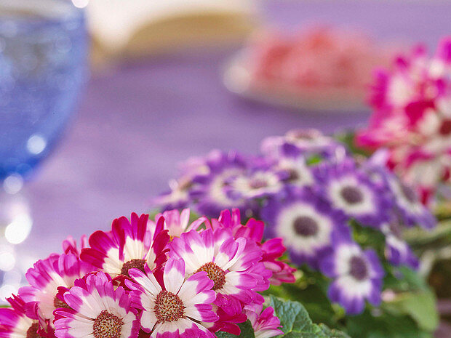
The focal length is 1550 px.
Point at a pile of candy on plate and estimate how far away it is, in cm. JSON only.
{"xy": [315, 62], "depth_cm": 124.8}
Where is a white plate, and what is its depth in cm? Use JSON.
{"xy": [289, 97], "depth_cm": 122.8}
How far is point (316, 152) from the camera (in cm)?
66.0
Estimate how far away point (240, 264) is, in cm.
51.9
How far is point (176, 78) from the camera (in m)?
1.336
